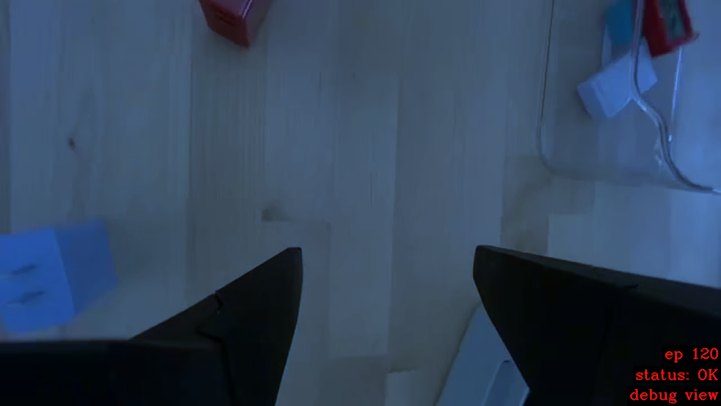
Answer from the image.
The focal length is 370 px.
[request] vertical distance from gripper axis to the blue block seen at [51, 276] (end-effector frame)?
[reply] You need 3.7 cm down.
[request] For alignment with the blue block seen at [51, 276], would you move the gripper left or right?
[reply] Pretty sure it's left.
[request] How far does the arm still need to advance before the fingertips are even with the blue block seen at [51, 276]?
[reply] I'd say 5.1 cm.
